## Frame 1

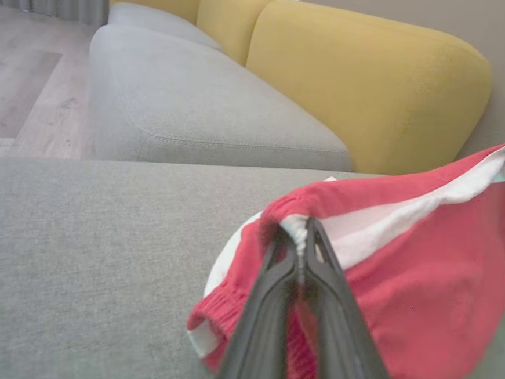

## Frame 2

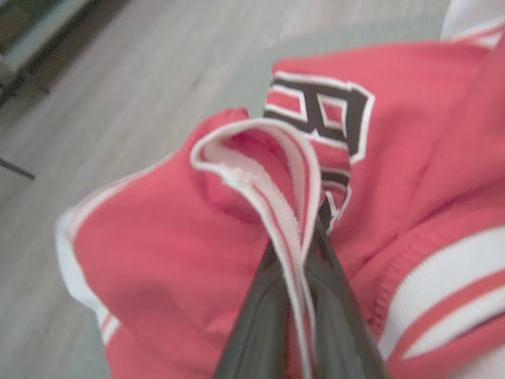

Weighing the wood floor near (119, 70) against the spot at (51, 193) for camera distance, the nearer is the spot at (51, 193).
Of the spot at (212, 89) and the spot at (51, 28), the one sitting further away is the spot at (51, 28).
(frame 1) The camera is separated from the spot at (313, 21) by 104.4 centimeters.
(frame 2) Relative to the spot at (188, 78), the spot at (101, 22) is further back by 63.2 centimeters.
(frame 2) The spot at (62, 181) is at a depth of 99.7 centimeters.
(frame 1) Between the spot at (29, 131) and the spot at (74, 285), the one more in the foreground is the spot at (74, 285).
